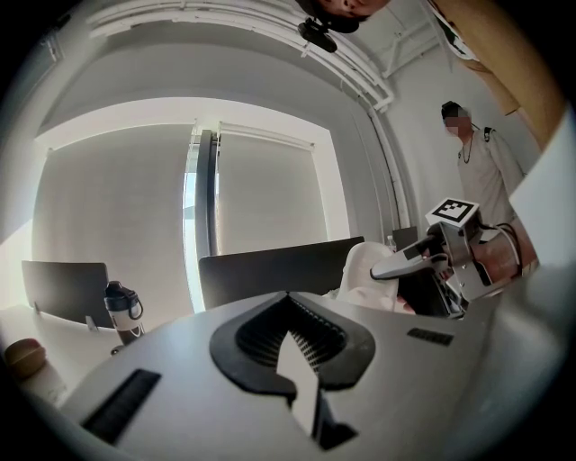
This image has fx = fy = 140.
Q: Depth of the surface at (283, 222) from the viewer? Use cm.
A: 79.6 cm
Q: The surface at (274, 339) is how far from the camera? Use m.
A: 0.085 m
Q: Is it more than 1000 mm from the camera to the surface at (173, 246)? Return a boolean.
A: false
